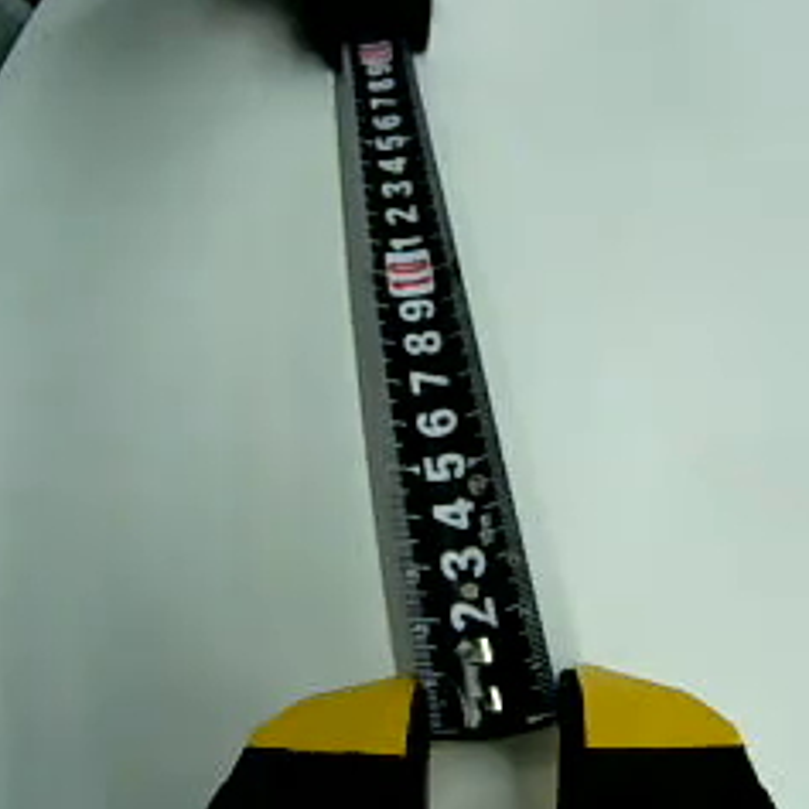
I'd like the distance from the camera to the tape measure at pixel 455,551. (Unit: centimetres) 13.2 cm
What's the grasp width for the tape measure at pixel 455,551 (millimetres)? 27 mm
